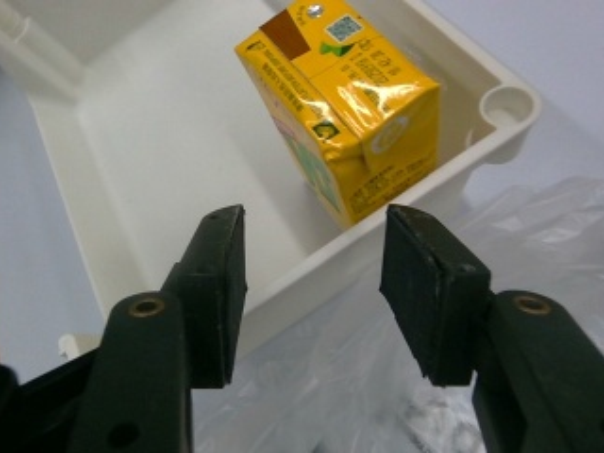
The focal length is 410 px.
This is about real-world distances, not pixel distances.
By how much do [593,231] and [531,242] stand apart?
26 mm

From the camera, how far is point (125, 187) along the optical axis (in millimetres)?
278

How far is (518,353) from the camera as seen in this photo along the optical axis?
0.203 ft

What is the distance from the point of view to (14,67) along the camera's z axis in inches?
11.04

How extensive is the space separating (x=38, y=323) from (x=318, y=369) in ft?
0.618

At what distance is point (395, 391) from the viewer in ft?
0.623

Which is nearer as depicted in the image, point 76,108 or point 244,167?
point 244,167

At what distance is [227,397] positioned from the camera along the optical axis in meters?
0.210

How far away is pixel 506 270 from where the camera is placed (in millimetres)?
193

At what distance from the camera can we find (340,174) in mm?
129

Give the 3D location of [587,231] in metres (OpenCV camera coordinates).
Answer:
(0.131, 0.002, 0.190)

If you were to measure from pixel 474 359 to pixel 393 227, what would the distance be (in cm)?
3.3

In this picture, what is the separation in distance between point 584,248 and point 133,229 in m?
0.250

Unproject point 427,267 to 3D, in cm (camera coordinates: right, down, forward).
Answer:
(2.4, 0.8, 7.8)

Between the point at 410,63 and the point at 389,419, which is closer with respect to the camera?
the point at 410,63

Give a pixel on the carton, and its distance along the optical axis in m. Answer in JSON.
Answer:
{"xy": [346, 108], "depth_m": 0.124}

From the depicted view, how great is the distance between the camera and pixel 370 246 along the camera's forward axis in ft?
0.536

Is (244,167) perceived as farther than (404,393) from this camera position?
Yes
